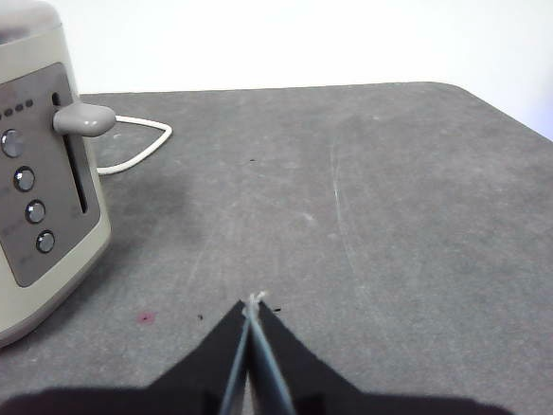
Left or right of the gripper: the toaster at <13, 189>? left
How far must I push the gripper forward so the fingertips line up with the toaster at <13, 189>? 10.1 centimeters
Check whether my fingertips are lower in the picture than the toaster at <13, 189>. yes
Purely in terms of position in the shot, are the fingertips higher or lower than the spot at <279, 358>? higher
